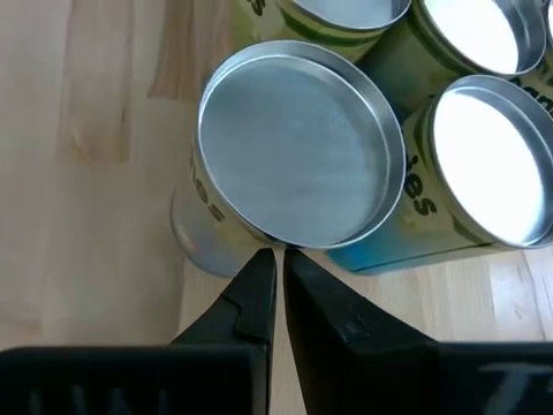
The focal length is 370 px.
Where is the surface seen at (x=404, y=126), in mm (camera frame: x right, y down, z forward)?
(50, -32, 150)

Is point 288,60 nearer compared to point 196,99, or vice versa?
point 288,60

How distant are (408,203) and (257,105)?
0.223 feet

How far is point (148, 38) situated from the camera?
10.09 inches

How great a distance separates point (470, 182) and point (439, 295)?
0.17 m

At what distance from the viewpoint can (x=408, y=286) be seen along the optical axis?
0.27 m

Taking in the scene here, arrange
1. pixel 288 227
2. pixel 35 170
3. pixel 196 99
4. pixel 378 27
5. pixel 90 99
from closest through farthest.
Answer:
pixel 288 227, pixel 378 27, pixel 35 170, pixel 90 99, pixel 196 99

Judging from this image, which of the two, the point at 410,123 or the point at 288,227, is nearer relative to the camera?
the point at 288,227

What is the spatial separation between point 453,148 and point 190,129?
0.17 m

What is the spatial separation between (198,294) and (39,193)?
0.357 ft

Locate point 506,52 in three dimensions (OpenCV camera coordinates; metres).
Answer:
(0.095, -0.065, 0.162)

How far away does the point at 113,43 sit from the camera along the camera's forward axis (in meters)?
0.25

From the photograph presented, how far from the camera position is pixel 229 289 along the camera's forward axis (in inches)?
3.07

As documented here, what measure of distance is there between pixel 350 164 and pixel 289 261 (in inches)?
1.88

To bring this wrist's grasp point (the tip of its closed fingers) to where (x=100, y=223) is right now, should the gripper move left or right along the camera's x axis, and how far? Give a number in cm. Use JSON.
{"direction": "left", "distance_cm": 10.6}

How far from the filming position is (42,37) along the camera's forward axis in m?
0.23

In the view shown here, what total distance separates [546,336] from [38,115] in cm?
39.5

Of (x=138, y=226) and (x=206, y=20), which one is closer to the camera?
(x=138, y=226)

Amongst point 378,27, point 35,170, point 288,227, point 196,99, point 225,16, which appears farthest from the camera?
point 225,16

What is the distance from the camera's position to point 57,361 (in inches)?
1.31

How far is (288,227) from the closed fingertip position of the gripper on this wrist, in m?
0.01

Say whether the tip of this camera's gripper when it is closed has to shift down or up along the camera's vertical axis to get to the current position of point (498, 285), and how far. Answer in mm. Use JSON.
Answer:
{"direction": "down", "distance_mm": 42}

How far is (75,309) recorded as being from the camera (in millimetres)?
196

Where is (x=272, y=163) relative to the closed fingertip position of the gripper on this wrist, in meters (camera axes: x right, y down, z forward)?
(-0.004, -0.032, 0.010)

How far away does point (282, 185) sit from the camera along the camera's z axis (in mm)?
118

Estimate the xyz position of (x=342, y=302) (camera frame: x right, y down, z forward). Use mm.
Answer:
(13, 18, 74)

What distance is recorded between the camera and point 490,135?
145mm
